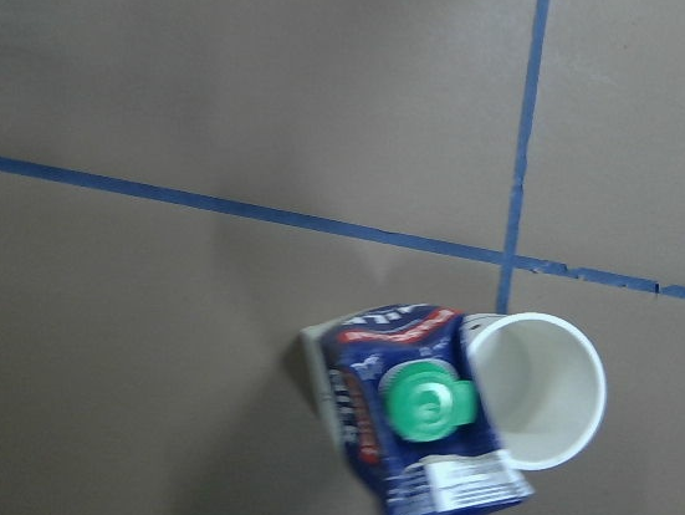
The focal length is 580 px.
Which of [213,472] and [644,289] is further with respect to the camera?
[644,289]

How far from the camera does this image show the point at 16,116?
1.312 ft

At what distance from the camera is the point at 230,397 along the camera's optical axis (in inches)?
16.11

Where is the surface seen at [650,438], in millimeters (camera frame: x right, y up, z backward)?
(243, -143, -449)

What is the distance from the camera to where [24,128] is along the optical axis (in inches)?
15.76

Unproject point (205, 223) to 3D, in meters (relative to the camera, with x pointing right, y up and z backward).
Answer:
(-0.097, 0.024, -0.413)

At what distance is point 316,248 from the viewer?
1.386ft

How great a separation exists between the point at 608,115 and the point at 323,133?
0.228 metres

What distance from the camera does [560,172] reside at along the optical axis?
1.476 ft

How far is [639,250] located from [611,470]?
174 millimetres

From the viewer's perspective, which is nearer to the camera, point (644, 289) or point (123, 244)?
point (123, 244)

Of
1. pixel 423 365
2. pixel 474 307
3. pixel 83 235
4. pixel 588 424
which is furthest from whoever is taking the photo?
pixel 474 307

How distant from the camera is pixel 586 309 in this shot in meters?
0.447

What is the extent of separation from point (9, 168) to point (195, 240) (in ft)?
0.437

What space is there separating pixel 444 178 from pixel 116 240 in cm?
24.2

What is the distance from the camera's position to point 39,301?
0.396 meters

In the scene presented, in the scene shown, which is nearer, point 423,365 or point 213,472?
point 423,365

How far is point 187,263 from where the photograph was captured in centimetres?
41.0

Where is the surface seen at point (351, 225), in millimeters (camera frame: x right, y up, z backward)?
(6, 23, -427)

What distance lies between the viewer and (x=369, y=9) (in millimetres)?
436

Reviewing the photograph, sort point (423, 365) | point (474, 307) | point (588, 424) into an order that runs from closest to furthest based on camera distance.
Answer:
1. point (423, 365)
2. point (588, 424)
3. point (474, 307)

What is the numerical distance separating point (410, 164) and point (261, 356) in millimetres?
179

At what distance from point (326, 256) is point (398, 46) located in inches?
6.60
